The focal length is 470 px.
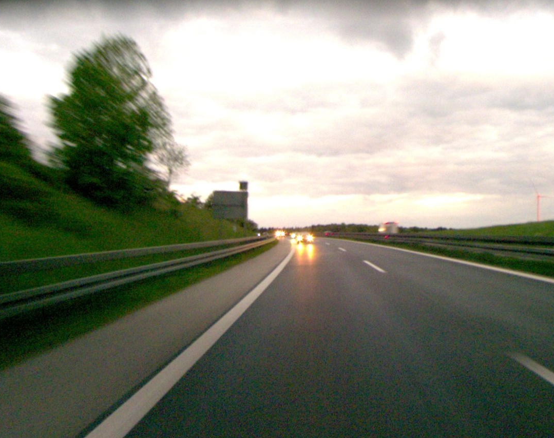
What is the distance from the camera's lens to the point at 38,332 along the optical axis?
7.87m

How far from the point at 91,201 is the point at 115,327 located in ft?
60.9

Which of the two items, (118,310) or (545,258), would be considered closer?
(118,310)

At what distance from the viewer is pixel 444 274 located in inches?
574

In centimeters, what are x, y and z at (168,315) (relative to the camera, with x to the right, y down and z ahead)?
(-220, 201, 987)

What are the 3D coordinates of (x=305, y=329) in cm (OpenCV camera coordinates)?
(52, 189, 782)

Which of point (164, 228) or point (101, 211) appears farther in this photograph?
point (164, 228)

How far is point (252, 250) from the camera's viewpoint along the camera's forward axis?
3302 centimetres

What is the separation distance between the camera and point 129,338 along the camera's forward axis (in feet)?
25.7

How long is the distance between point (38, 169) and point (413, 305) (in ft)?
62.8

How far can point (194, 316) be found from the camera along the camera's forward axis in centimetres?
961

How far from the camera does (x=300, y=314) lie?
919 cm

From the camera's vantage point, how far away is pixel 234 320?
903cm

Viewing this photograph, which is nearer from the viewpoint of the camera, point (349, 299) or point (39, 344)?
point (39, 344)

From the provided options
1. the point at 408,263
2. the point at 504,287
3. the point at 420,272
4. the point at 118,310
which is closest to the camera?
the point at 118,310

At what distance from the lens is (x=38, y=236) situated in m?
16.5

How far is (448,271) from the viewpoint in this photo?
51.4 feet

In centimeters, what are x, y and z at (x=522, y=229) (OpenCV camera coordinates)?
(2898, 125, 5217)

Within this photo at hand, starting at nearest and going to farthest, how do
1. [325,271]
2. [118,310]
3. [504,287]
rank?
1. [118,310]
2. [504,287]
3. [325,271]

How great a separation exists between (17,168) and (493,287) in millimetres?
19147

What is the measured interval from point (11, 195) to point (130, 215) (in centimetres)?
989

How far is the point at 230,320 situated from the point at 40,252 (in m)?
8.77

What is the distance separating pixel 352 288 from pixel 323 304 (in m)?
2.34
